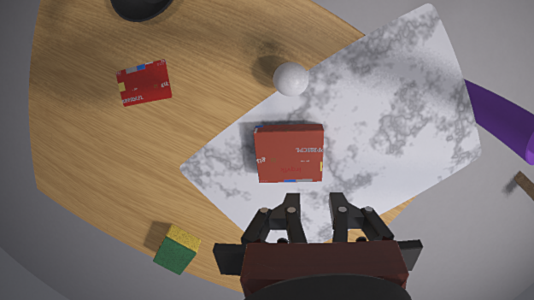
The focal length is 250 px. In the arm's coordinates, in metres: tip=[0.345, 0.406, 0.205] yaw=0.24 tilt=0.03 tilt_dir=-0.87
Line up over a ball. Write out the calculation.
Ball: at (290, 79)
Going straight down, the gripper lands at: (304, 109)
Error right in the picture ~ -0.015 m
Error up in the picture ~ 0.047 m
Picture right, in the arm's axes = (cos(yaw), sin(yaw)) = (cos(0.24), sin(0.24)) = (0.971, 0.238)
Picture up, in the arm's axes = (-sin(yaw), cos(yaw)) = (-0.238, 0.971)
Move = error right * picture right + error up * picture up = -0.015 * (0.971, 0.238) + 0.047 * (-0.238, 0.971) = (-0.026, 0.042) m
Goal = tip + move = (0.345, 0.406) + (-0.026, 0.042) = (0.319, 0.448) m
Length of the move = sqrt((-0.026)**2 + 0.042**2) = 0.049 m
Lined up before the move (within 0.02 m)? 0.049 >= 0.02, so no
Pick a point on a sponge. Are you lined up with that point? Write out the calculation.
Sponge: at (177, 250)
Going straight down, the gripper lands at: (304, 109)
Error right in the picture ~ -0.226 m
Error up in the picture ~ -0.230 m
Picture right, in the arm's axes = (cos(yaw), sin(yaw)) = (cos(0.24), sin(0.24)) = (0.971, 0.238)
Picture up, in the arm's axes = (-sin(yaw), cos(yaw)) = (-0.238, 0.971)
Move = error right * picture right + error up * picture up = -0.226 * (0.971, 0.238) + (-0.230) * (-0.238, 0.971) = (-0.165, -0.277) m
Goal = tip + move = (0.345, 0.406) + (-0.165, -0.277) = (0.180, 0.129) m
Length of the move = sqrt((-0.165)**2 + (-0.277)**2) = 0.322 m
Lined up (within 0.02 m)? 0.322 >= 0.02, so no
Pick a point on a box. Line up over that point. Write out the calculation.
Box: at (289, 152)
Going straight down, the gripper lands at: (304, 109)
Error right in the picture ~ -0.020 m
Error up in the picture ~ -0.049 m
Picture right, in the arm's axes = (cos(yaw), sin(yaw)) = (cos(0.24), sin(0.24)) = (0.971, 0.238)
Picture up, in the arm's axes = (-sin(yaw), cos(yaw)) = (-0.238, 0.971)
Move = error right * picture right + error up * picture up = -0.020 * (0.971, 0.238) + (-0.049) * (-0.238, 0.971) = (-0.008, -0.052) m
Goal = tip + move = (0.345, 0.406) + (-0.008, -0.052) = (0.337, 0.354) m
Length of the move = sqrt((-0.008)**2 + (-0.052)**2) = 0.053 m
Lined up before the move (within 0.02 m)? 0.053 >= 0.02, so no
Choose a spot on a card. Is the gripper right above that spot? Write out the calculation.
Card: at (144, 83)
Going straight down, the gripper lands at: (304, 109)
Error right in the picture ~ -0.212 m
Error up in the picture ~ 0.053 m
Picture right, in the arm's axes = (cos(yaw), sin(yaw)) = (cos(0.24), sin(0.24)) = (0.971, 0.238)
Picture up, in the arm's axes = (-sin(yaw), cos(yaw)) = (-0.238, 0.971)
Move = error right * picture right + error up * picture up = -0.212 * (0.971, 0.238) + 0.053 * (-0.238, 0.971) = (-0.218, 0.001) m
Goal = tip + move = (0.345, 0.406) + (-0.218, 0.001) = (0.127, 0.407) m
Length of the move = sqrt((-0.218)**2 + 0.001**2) = 0.218 m
Lined up (within 0.02 m)? 0.218 >= 0.02, so no
